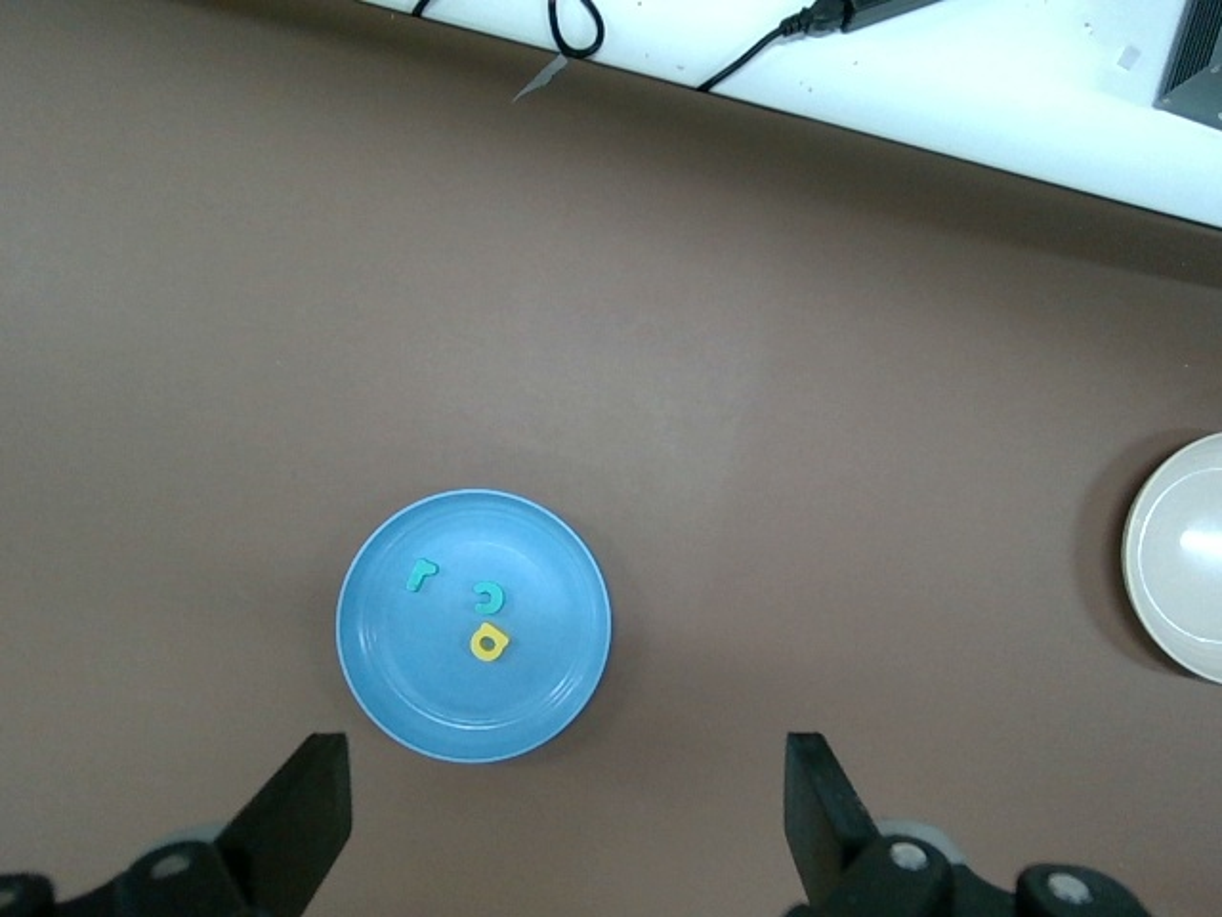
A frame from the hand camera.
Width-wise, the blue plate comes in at 199 mm.
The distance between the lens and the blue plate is 558 mm.
